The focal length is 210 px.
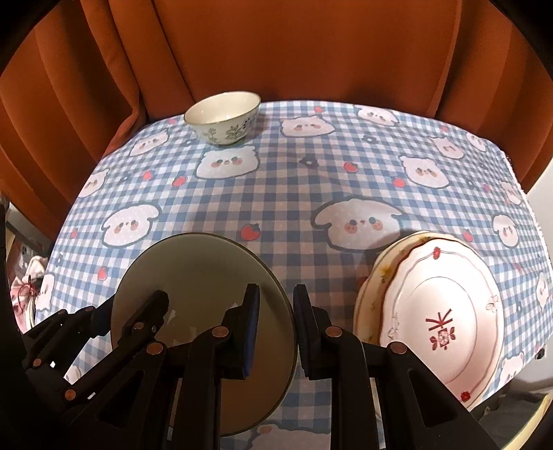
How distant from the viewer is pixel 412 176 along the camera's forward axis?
11.11 inches

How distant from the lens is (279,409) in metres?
0.149

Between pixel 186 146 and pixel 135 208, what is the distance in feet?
0.489

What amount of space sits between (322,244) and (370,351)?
0.169m

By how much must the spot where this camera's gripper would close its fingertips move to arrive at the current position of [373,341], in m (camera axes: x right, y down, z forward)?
(0.075, 0.044, 0.008)

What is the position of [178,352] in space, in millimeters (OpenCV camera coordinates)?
(-38, 45, 68)

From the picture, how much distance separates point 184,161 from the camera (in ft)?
1.060

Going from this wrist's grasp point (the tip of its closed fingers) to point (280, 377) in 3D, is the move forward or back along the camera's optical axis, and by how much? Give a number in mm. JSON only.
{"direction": "back", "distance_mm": 36}

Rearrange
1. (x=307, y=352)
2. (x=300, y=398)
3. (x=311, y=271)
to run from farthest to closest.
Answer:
(x=311, y=271), (x=300, y=398), (x=307, y=352)

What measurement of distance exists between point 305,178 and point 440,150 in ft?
1.097

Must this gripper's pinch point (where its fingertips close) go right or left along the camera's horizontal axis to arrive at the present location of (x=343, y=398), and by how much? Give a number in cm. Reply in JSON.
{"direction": "right", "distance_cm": 1.8}

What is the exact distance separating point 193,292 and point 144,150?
38.8 cm

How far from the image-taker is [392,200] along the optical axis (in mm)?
258

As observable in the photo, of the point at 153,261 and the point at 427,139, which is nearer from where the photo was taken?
the point at 153,261

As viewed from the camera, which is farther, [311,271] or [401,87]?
[401,87]

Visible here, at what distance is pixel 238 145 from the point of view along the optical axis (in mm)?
332

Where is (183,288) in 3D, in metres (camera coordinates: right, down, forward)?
(-0.062, 0.035, 0.132)

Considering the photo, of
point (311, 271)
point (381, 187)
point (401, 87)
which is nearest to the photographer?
point (311, 271)

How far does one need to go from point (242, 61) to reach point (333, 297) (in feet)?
1.469

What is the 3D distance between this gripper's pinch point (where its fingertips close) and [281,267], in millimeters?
92

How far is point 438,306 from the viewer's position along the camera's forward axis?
15.8cm

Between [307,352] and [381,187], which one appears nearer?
[307,352]

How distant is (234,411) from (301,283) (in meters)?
0.141

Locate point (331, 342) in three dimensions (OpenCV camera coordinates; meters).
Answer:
(0.021, 0.039, 0.070)

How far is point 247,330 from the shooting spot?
77 millimetres

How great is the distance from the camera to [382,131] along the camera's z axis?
347mm

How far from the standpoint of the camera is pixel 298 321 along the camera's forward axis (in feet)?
0.302
